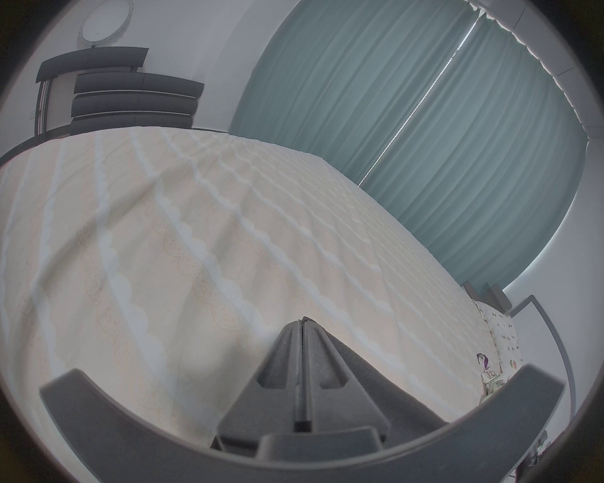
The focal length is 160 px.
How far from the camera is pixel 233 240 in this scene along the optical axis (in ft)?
0.564

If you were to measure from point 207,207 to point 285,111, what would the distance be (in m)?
1.637

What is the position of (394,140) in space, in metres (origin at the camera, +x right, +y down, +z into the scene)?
(0.712, -0.759, 1.001)

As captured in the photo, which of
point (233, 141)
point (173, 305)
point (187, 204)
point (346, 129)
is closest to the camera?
point (173, 305)

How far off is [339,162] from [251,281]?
1.376 meters

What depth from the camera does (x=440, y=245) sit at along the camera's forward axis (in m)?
1.089

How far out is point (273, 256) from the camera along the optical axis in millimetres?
187

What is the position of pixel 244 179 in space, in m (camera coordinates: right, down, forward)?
(-0.104, -0.116, 0.285)

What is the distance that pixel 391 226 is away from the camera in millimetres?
665

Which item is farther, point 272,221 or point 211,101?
point 211,101

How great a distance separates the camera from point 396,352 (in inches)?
6.72

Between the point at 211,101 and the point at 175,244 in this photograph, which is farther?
the point at 211,101

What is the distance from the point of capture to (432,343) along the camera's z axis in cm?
22.4

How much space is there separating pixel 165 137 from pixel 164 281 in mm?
353

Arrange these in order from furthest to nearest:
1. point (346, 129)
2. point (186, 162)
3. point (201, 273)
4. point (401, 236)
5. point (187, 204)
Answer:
point (346, 129) → point (401, 236) → point (186, 162) → point (187, 204) → point (201, 273)

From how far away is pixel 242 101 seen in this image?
4.729 feet

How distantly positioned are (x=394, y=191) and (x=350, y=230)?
1.069 m

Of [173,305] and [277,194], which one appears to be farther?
[277,194]

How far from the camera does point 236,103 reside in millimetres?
1414

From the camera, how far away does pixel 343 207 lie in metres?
0.458

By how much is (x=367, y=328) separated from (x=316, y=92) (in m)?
1.679

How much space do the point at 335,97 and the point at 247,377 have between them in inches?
64.88

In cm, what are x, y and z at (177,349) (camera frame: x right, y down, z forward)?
(-8.1, 7.2, 7.9)
